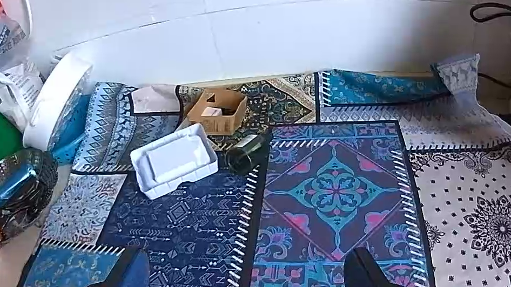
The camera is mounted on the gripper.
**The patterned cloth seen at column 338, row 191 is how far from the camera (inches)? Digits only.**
15.9

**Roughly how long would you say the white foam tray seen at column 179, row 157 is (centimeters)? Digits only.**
11.5

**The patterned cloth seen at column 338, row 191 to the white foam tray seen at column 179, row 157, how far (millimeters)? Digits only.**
218

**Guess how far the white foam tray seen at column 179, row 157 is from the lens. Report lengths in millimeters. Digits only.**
455

